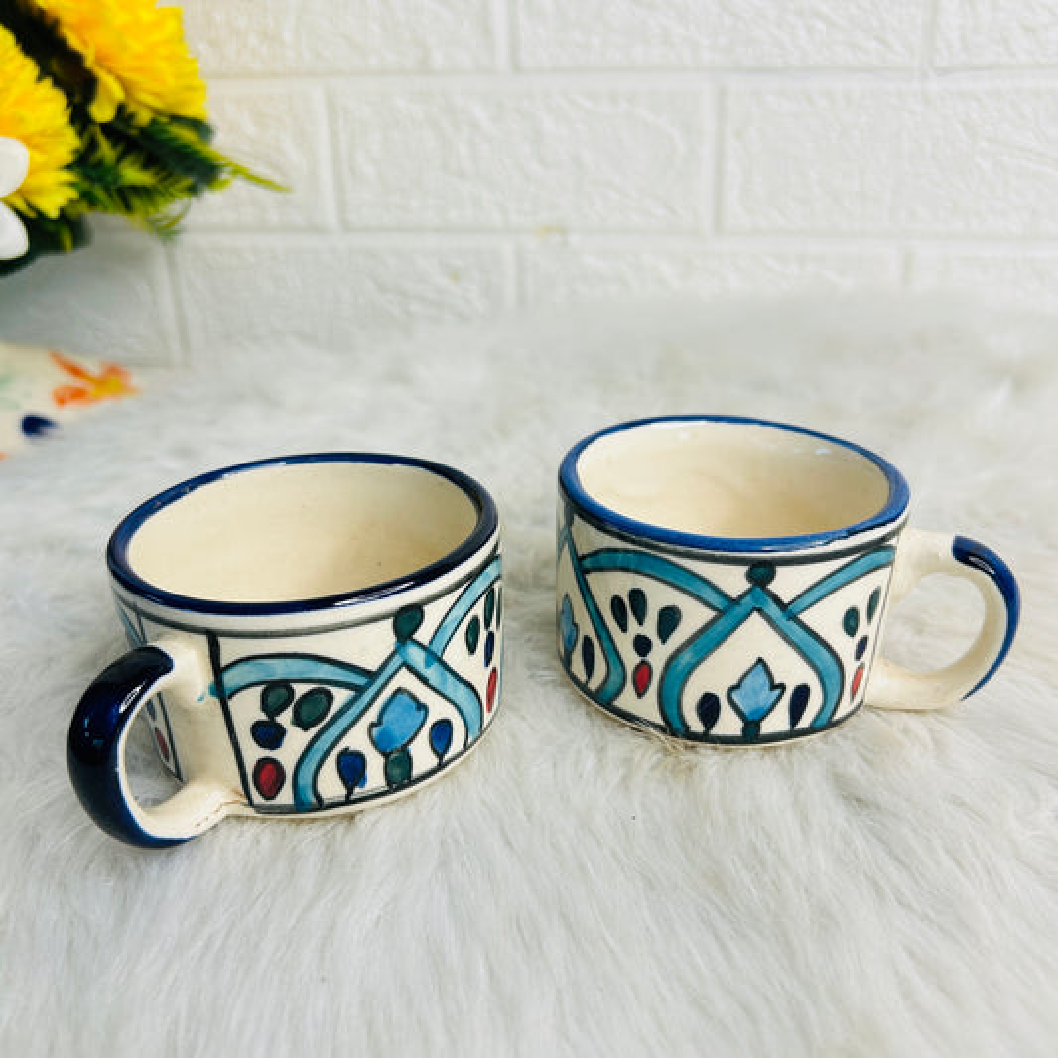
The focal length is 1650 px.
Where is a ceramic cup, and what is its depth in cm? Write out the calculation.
Position in the image: (749, 582)
Opposite edges: (558, 546), (1015, 626)
Span in the image = √((1015 - 558)² + (626 - 546)²) = 464 px
Actual span ≈ 11.0 cm
Distance from the camera = focal length × actual span / span in the image = 1650 × 11.0 / 464 = 39.1 cm
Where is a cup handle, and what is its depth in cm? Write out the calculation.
Position in the image: (110, 753)
Opposite edges: (120, 658), (153, 846)
Span in the image = √((153 - 120)² + (846 - 658)²) = 191 px
Actual span ≈ 3.9 cm
Distance from the camera = focal length × actual span / span in the image = 1650 × 3.9 / 191 = 33.7 cm
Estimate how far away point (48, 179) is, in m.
0.53
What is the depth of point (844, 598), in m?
0.38
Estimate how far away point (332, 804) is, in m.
0.37
